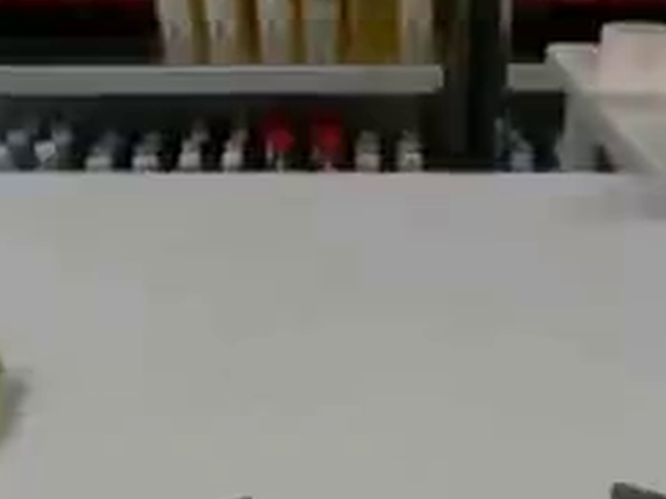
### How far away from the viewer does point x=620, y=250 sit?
About 590 millimeters.

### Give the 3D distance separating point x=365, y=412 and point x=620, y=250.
About 256 millimeters.

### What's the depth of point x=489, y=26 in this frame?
About 1321 millimeters.

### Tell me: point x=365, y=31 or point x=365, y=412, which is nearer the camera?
Point x=365, y=412.

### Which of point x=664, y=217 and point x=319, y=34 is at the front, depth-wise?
Point x=664, y=217.

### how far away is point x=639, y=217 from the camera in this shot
About 650 millimeters.

